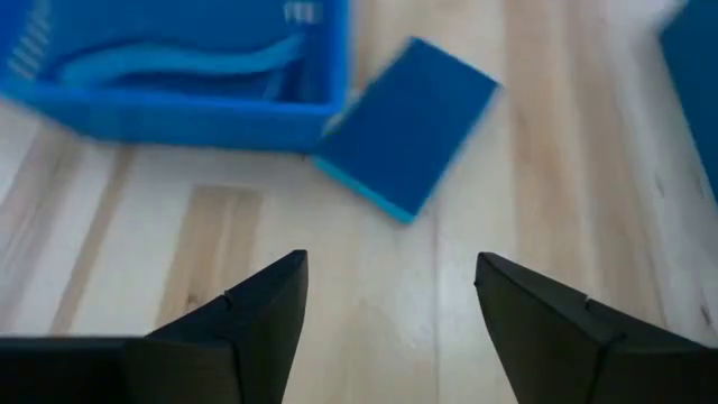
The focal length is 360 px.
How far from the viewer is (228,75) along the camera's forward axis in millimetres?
180

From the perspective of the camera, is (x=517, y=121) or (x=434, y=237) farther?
(x=517, y=121)

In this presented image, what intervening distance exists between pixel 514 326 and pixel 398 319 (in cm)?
10.0

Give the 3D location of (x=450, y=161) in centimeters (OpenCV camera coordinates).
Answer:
(5.1, -2.3, 20.5)

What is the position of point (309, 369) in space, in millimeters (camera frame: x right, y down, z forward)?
(-23, 76, 167)

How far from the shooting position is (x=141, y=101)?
145 millimetres

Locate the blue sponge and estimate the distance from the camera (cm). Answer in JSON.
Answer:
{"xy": [410, 127], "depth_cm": 21.0}

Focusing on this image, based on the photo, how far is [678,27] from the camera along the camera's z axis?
25.3 centimetres

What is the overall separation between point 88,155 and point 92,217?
1.44 inches

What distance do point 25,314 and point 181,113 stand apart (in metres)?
0.12

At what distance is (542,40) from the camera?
10.15 inches

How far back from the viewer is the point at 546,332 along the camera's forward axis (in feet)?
0.24

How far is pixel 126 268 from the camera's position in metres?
0.17

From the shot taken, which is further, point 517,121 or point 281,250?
point 517,121

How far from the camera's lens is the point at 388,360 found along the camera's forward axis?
0.17m

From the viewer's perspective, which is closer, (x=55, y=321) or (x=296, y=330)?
(x=296, y=330)

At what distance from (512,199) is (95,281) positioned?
0.22 m

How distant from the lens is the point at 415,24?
0.25 meters
